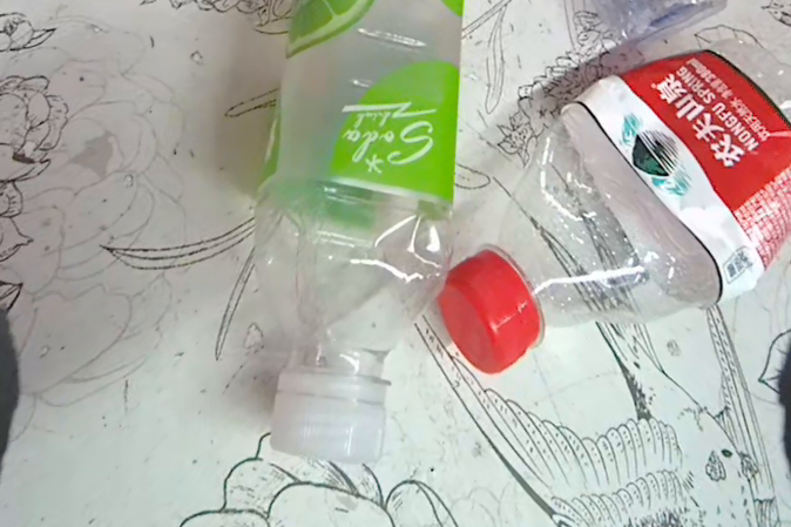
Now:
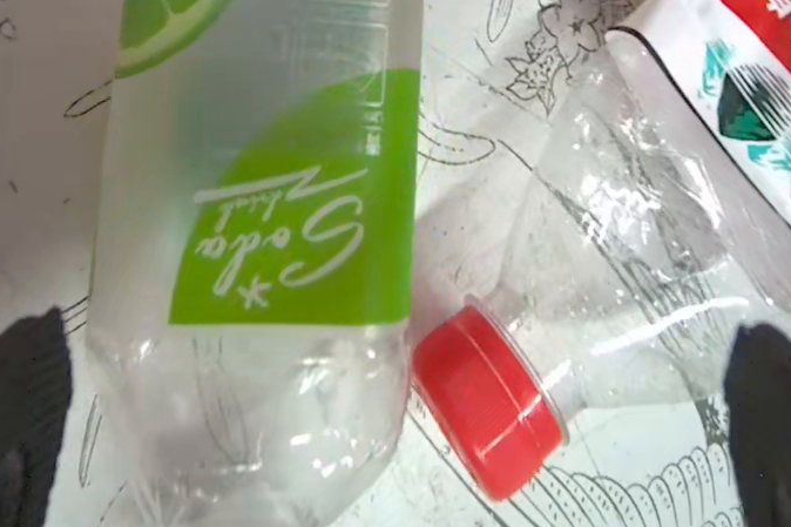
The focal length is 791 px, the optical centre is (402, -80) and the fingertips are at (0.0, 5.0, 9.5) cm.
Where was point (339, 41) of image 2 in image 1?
[422, 42]
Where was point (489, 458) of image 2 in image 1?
[500, 331]
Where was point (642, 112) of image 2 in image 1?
[584, 156]
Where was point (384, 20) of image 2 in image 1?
[448, 42]
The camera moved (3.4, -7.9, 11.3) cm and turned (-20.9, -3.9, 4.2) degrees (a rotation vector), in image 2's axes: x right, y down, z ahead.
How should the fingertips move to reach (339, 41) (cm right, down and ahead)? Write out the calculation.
In image 1: (422, 42)
Lens distortion: small
Without the rotation = (422, 42) rotated by (20.9, 3.9, -4.2) degrees = (475, -254)
Disparity in y = -254 − 41 = -295 px
Pixels from centre = -254 − (-80) = -174 px
Depth = (focal length × move down − pixels from centre × move ahead) / disparity = (791 × (-7.9) − (-174) × 11.3) / (-295) = (-6248.9 − (-1966.2)) / (-295) = -4282.7 / (-295) = 14.5 cm
Right of the camera = (x − centre x) × depth / focal length = (339 − 402) × 14.5 / 791 = -1.2 cm
Down from the camera = (y − centre y) × depth / focal length = (41 − (-80)) × 14.5 / 791 = 2.2 cm
Offset = (right, down, depth) − fingertips = (-1.2, 2.2, 14.5) − (0.0, 5.0, 9.5) = (-1.2, -2.8, 5.0) cm
Between the fingers? no
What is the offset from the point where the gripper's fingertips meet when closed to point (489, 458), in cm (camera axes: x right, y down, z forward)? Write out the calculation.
In image 1: (500, 331)
Lens distortion: small
Without the rotation = (500, 331) rotated by (20.9, 3.9, -4.2) degrees = (559, 4)
Disparity in y = 4 − 458 = -454 px
Pixels from centre = 4 − (-80) = 84 px
Depth = (focal length × move down − pixels from centre × move ahead) / disparity = (791 × (-7.9) − 84 × 11.3) / (-454) = (-6248.9 − 949.2) / (-454) = -7198.1 / (-454) = 15.9 cm
Right of the camera ≈ 1.8 cm
Down from the camera ≈ 10.2 cm
Offset = (right, down, depth) − fingertips = (1.8, 10.2, 15.9) − (0.0, 5.0, 9.5) = (1.8, 5.2, 6.4) cm
Between the fingers? no
